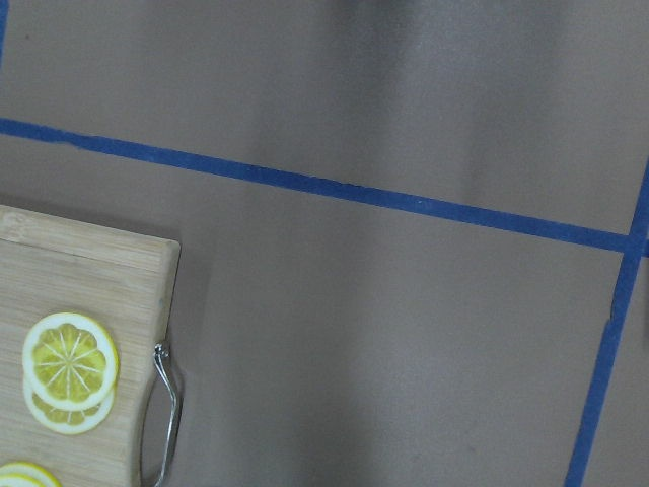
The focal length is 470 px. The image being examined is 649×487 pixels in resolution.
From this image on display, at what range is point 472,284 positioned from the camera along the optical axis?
0.277 metres

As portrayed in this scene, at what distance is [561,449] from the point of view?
28.0cm

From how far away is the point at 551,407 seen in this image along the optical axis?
278 mm

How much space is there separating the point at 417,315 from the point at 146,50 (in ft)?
0.751

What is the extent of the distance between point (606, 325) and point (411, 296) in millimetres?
114

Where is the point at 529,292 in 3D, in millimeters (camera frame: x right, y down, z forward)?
(119, 30, 274)

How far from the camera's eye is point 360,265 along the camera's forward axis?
0.282 metres

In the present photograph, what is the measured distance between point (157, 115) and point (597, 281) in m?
0.279

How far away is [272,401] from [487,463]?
136mm

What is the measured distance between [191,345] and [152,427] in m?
0.060

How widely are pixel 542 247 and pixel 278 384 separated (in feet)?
0.585

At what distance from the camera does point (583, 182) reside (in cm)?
26.7

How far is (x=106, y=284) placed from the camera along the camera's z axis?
279mm

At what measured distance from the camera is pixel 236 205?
0.938 feet

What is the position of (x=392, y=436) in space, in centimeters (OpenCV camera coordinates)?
(4.1, 12.0, 28.9)

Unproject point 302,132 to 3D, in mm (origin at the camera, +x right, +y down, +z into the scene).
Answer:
(-14, -65, 279)

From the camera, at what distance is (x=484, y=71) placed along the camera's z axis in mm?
267

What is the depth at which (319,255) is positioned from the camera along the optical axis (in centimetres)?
28.4
